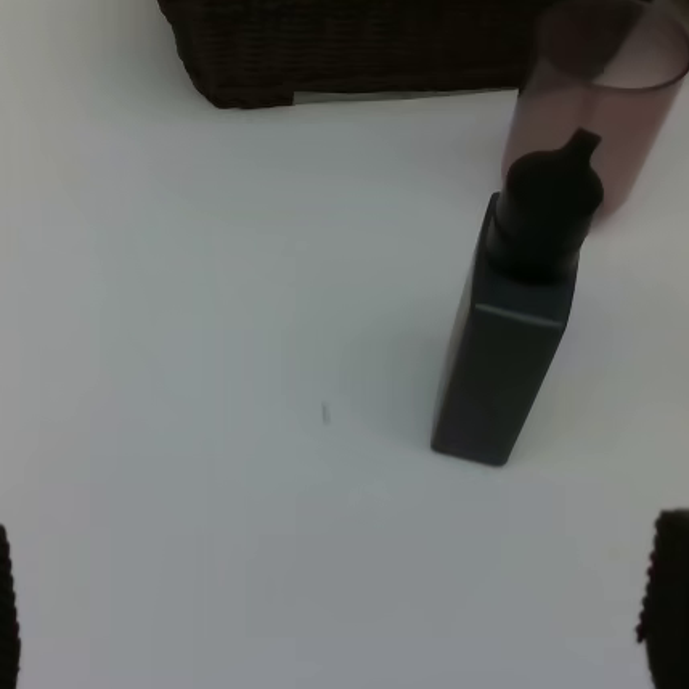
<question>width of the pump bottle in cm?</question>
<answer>3.5 cm.</answer>
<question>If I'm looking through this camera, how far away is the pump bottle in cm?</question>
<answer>33.4 cm.</answer>
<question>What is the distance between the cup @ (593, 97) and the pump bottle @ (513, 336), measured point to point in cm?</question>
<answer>14.6 cm.</answer>
